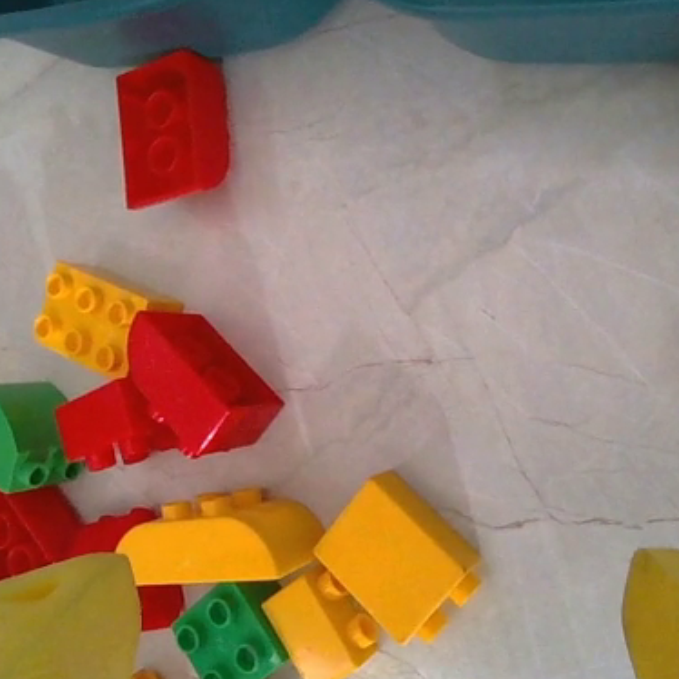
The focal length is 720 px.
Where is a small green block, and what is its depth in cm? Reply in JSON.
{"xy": [233, 645], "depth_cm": 22.1}
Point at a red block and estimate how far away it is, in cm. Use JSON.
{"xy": [171, 100], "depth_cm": 23.7}
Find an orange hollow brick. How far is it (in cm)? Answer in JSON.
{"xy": [82, 322], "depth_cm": 25.4}
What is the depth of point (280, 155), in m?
0.244
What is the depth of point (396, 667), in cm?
21.9
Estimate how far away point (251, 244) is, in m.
0.247
